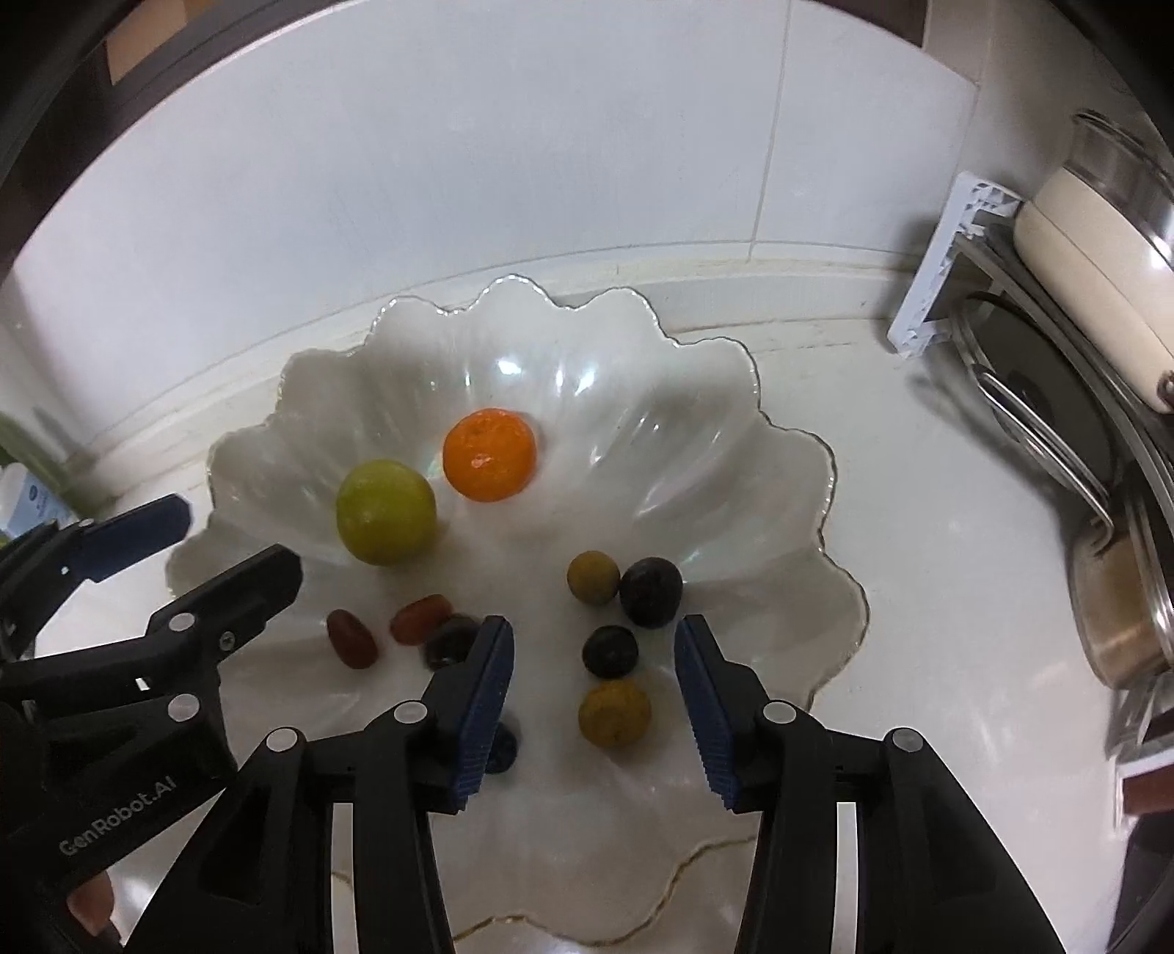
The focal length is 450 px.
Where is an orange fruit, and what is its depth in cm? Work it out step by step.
Pixel: (489, 454)
Endpoints: (442, 469), (537, 442)
Apparent size = √((537 − 442)² + (469 − 442)²) = 99 px
Real size ≈ 4.6 cm
Distance = focal length × real size ÷ apparent size = 450 × 4.6 ÷ 99 = 20.9 cm
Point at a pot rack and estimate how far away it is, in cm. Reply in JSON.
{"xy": [938, 271], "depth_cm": 20.6}
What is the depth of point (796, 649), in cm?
13.8
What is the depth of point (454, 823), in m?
0.153
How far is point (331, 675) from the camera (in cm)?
17.2
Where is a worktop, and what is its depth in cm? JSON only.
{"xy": [954, 558], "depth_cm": 20.7}
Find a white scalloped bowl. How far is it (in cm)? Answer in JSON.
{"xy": [660, 470], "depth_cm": 21.3}
